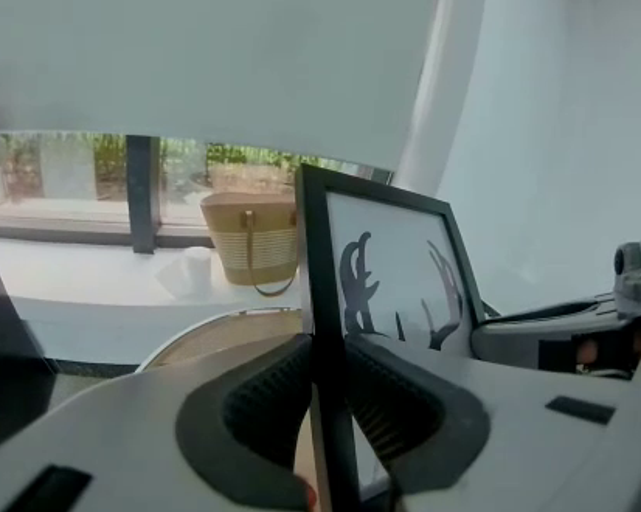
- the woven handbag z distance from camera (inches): 24
